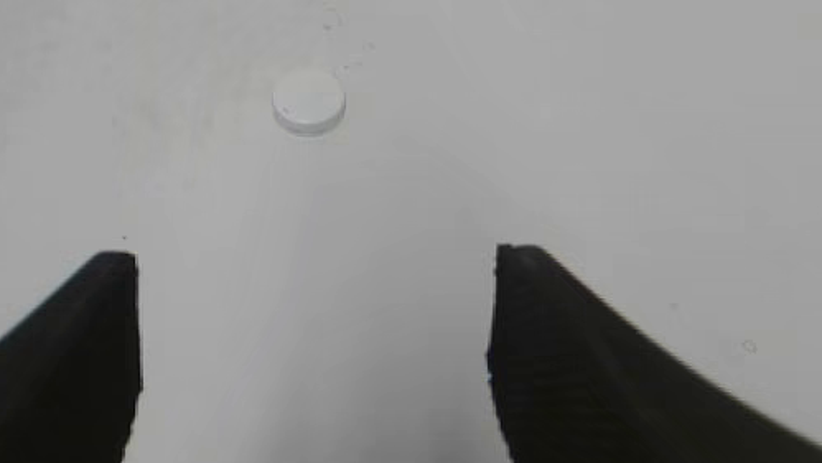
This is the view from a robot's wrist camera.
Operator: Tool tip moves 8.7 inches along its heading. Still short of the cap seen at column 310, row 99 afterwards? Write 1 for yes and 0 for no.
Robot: 1
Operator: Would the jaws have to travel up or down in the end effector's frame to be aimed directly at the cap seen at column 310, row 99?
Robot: down
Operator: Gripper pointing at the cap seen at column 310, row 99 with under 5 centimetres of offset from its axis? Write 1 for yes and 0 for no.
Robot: 0
